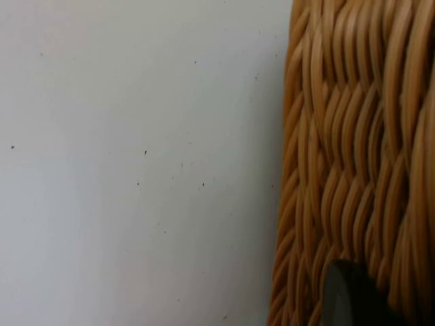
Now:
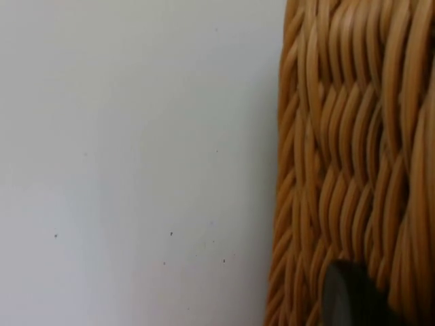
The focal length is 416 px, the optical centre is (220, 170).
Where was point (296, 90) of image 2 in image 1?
moved
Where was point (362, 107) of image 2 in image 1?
moved
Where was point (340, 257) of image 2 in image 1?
moved
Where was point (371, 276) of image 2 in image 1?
on the gripper
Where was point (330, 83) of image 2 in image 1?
moved
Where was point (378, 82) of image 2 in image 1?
moved
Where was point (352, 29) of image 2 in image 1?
moved
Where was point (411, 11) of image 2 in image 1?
moved
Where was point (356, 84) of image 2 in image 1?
moved
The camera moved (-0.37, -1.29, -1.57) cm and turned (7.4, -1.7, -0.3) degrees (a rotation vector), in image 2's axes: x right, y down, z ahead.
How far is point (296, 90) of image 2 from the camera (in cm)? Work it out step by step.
Same point in image 1: it moved, so can't triangulate
Estimated depth ≈ 14.2 cm
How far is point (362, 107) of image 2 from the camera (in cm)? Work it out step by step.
Same point in image 1: it moved, so can't triangulate
Estimated depth ≈ 11.7 cm
